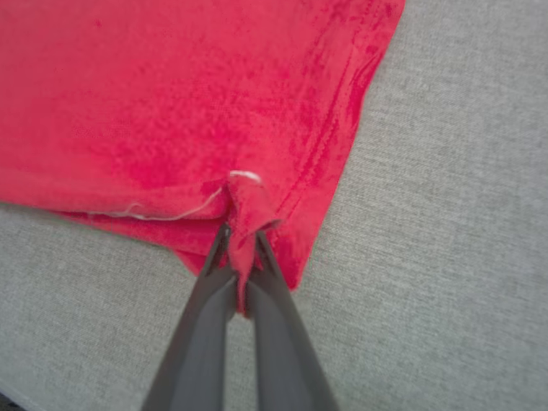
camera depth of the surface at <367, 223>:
5 inches
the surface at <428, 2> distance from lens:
7 inches
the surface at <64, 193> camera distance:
6 inches
